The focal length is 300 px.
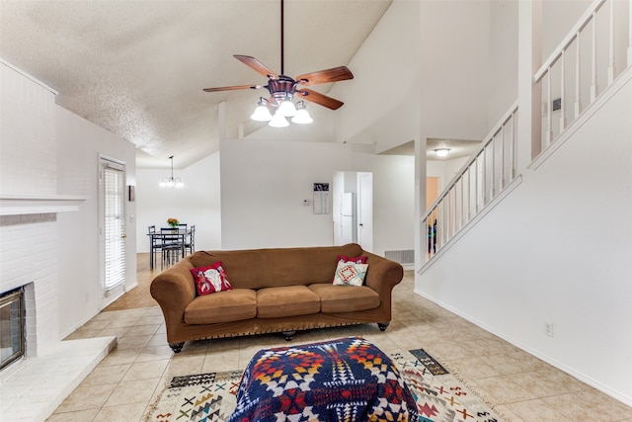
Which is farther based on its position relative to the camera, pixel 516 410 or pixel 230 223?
pixel 230 223

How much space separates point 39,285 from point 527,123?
464cm

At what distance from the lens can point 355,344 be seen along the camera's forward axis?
1976 millimetres

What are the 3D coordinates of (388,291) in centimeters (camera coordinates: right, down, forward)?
(79, 87, 327)

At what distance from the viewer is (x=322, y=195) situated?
5785mm

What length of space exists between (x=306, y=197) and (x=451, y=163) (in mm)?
3590

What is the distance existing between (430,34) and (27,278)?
17.8 feet

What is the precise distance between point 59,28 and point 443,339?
4080 millimetres

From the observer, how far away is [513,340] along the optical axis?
2.93 m

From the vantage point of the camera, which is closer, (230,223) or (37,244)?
(37,244)

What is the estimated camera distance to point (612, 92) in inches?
84.1

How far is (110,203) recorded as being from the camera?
14.0 feet

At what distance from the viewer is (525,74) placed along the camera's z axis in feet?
9.61

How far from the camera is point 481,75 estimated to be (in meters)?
4.64

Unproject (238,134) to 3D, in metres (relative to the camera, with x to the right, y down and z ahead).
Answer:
(-1.87, -1.84, 7.30)

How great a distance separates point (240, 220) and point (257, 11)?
10.7 feet

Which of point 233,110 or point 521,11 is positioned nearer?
point 521,11

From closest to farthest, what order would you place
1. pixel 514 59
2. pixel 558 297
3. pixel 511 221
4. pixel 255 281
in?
1. pixel 558 297
2. pixel 511 221
3. pixel 255 281
4. pixel 514 59

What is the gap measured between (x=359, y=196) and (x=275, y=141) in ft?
7.71

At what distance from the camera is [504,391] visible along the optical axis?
2207mm

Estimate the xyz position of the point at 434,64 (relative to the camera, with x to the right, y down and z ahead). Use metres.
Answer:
(1.72, -2.13, 4.42)

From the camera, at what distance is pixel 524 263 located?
9.30 feet

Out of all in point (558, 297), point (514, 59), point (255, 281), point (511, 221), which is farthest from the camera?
point (514, 59)
